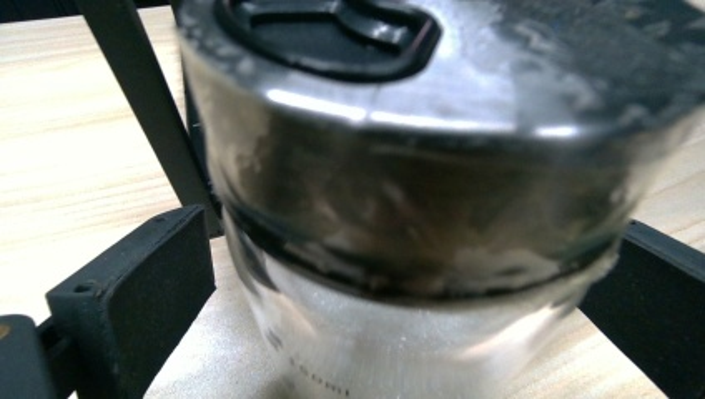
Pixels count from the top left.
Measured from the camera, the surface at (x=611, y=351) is 5.4 inches away.
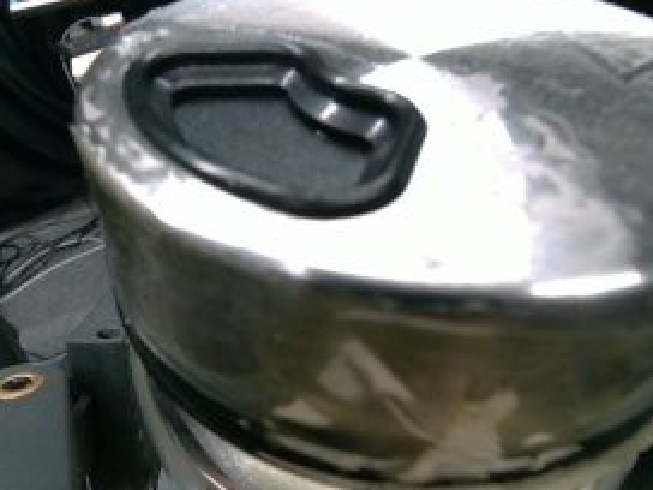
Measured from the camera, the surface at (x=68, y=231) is 84.7 inches away.
